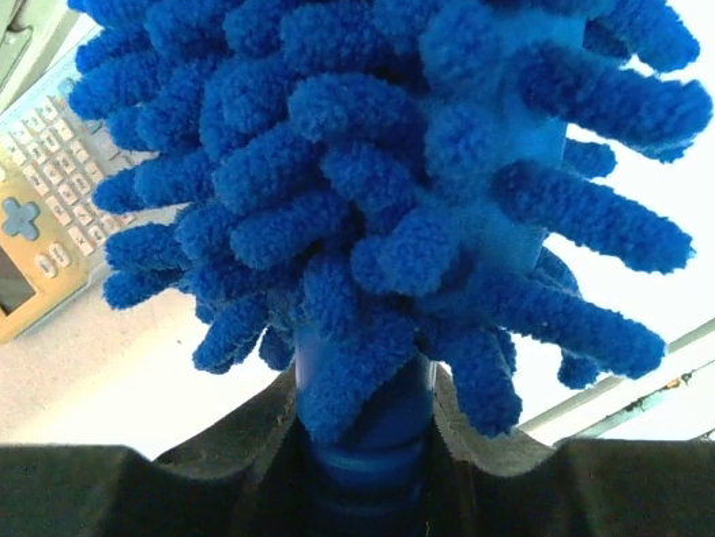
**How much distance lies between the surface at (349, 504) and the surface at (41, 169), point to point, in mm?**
Best guess: 221 millimetres.

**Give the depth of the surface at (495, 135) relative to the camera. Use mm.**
66 millimetres, roughly.

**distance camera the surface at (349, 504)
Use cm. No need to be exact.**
Close to 9 centimetres.

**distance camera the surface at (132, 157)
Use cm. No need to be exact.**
That's 23 centimetres.

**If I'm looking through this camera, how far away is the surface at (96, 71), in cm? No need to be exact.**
About 8 centimetres.

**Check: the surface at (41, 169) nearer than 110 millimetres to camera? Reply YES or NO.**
NO.

